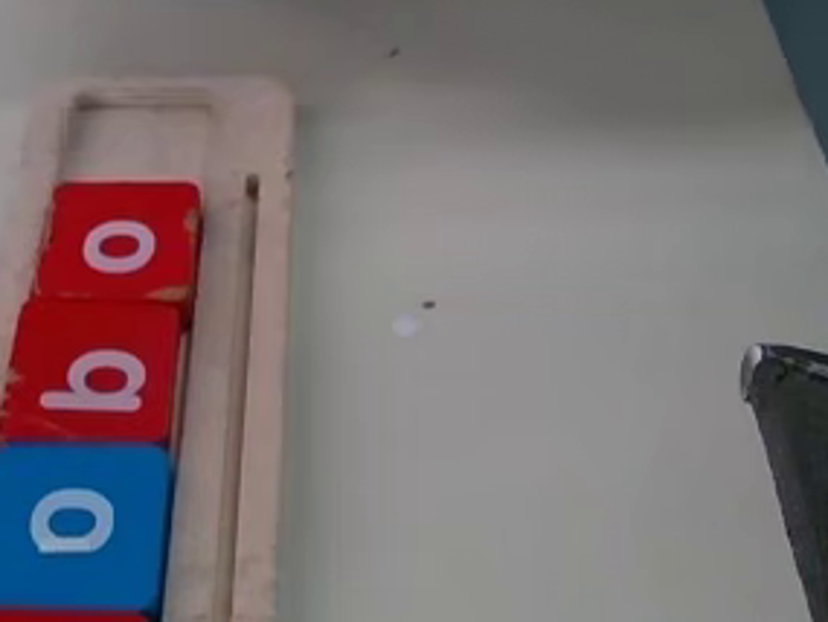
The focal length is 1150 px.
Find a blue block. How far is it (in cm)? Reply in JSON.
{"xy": [79, 515], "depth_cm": 19.2}
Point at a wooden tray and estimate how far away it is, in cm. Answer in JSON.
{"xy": [222, 132], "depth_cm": 25.3}
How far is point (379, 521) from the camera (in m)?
0.197
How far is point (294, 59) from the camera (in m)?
0.269
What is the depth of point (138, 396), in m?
0.206
